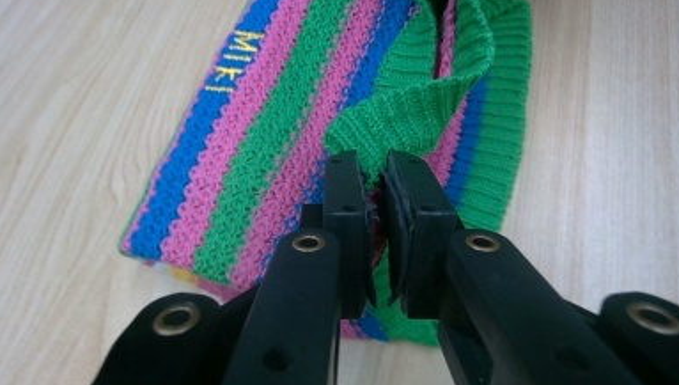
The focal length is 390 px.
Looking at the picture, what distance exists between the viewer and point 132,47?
228 mm

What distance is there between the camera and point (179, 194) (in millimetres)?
124

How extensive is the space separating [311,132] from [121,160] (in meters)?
0.11

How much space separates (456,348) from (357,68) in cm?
11.6

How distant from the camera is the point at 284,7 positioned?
164 millimetres

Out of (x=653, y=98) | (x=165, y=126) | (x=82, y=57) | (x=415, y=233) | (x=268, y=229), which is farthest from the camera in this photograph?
(x=82, y=57)

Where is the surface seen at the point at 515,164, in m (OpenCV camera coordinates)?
(0.065, -0.011, 0.141)

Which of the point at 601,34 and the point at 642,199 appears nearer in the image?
the point at 642,199

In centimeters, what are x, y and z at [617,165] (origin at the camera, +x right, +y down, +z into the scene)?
(10.0, -1.0, 13.6)

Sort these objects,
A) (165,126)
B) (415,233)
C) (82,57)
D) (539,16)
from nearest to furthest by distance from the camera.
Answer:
1. (415,233)
2. (539,16)
3. (165,126)
4. (82,57)

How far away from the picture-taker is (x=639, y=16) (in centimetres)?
15.9

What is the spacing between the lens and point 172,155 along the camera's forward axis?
0.437 feet

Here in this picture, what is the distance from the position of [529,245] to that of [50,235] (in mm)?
209

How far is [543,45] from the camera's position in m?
0.16

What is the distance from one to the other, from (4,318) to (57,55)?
0.16 metres

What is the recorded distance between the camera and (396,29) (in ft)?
0.54

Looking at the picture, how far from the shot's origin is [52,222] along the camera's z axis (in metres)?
0.19

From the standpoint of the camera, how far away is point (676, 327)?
5.5cm

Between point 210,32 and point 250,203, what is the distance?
0.15 meters

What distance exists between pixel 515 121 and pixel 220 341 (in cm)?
13.3

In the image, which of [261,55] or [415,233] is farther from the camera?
[261,55]

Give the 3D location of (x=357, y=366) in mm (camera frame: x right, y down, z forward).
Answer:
(6, 57, 127)

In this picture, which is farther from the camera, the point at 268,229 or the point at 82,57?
the point at 82,57
